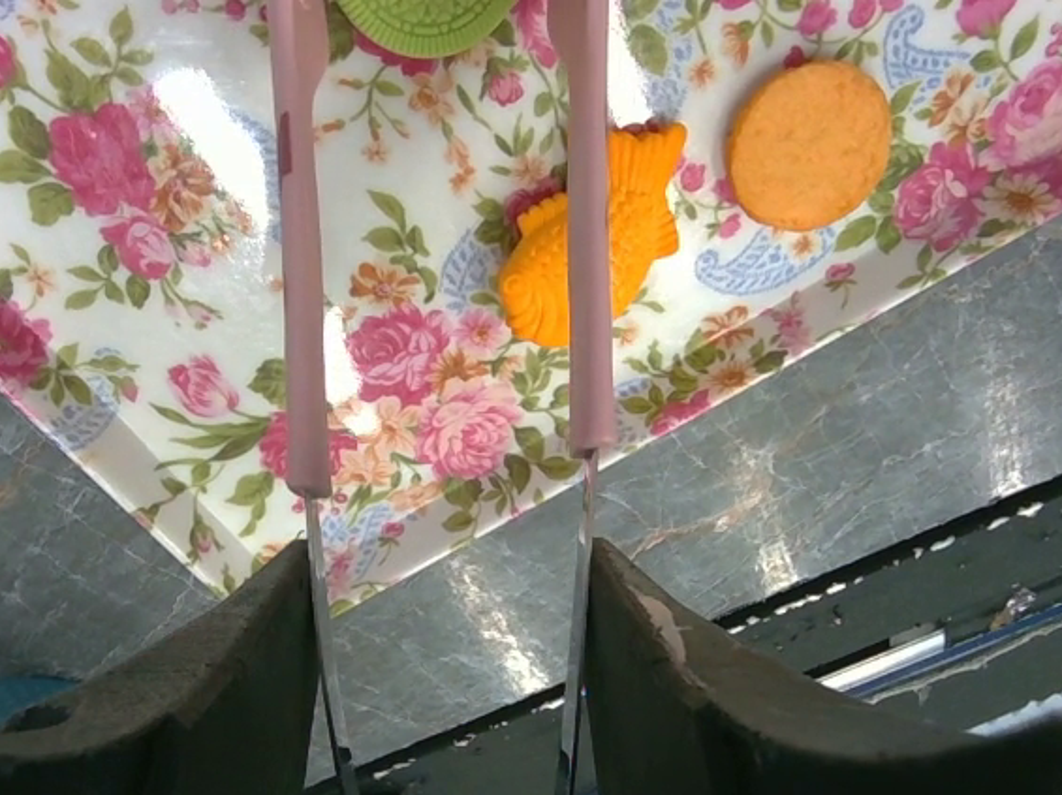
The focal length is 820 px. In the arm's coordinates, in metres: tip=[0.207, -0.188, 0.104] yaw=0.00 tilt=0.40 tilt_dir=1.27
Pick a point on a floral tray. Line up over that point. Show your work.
Floral tray: pixel (17, 141)
Spot straight below the gripper: (411, 362)
Error right in the image ≈ -0.089 m
Error up in the image ≈ 0.062 m
Image right, in the arm's axes = (cos(yaw), sin(yaw)) = (cos(0.00), sin(0.00)) = (1.000, 0.000)
Image up, in the arm's axes = (-sin(yaw), cos(yaw)) = (0.000, 1.000)
Move = error right · image right + error up · image up = -0.089 · (1.000, 0.000) + 0.062 · (0.000, 1.000) = (-0.089, 0.062) m
New position = tip + move = (0.207, -0.188) + (-0.089, 0.062) = (0.118, -0.126) m
Distance to move = √((-0.089)² + 0.062²) = 0.108 m
Lined up before the move (within 0.02 m)? 0.108 ≥ 0.02, so no
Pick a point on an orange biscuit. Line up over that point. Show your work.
Orange biscuit: pixel (809, 136)
Spot straight below the gripper: (411, 362)
Error right in the image ≈ 0.102 m
Error up in the image ≈ 0.059 m
Image right, in the arm's axes = (cos(yaw), sin(yaw)) = (cos(0.00), sin(0.00)) = (1.000, 0.000)
Image up, in the arm's axes = (-sin(yaw), cos(yaw)) = (0.000, 1.000)
Move = error right · image right + error up · image up = 0.102 · (1.000, 0.000) + 0.059 · (0.000, 1.000) = (0.102, 0.059) m
New position = tip + move = (0.207, -0.188) + (0.102, 0.059) = (0.309, -0.129) m
Distance to move = √(0.102² + 0.059²) = 0.118 m
Lined up before the move (within 0.02 m)? 0.118 ≥ 0.02, so no
